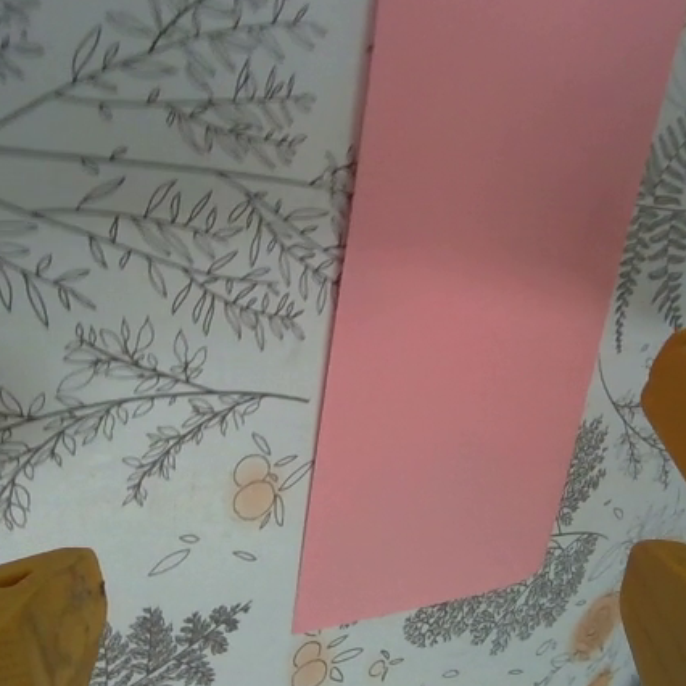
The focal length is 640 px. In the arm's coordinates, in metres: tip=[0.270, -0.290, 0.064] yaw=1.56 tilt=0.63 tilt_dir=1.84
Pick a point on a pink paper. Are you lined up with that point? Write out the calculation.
Pink paper: at (522, 65)
Where the gripper would land if lowered vertically: (219, 450)
Error right in the picture ~ 0.085 m
Error up in the picture ~ 0.081 m
Picture right, in the arm's axes = (cos(yaw), sin(yaw)) = (cos(1.56), sin(1.56)) = (0.011, 1.000)
Picture up, in the arm's axes = (-sin(yaw), cos(yaw)) = (-1.000, 0.011)
Move = error right * picture right + error up * picture up = 0.085 * (0.011, 1.000) + 0.081 * (-1.000, 0.011) = (-0.080, 0.086) m
Goal = tip + move = (0.270, -0.290) + (-0.080, 0.086) = (0.190, -0.204) m
Length of the move = sqrt((-0.080)**2 + 0.086**2) = 0.117 m
Lined up (within 0.02 m)? 0.117 >= 0.02, so no
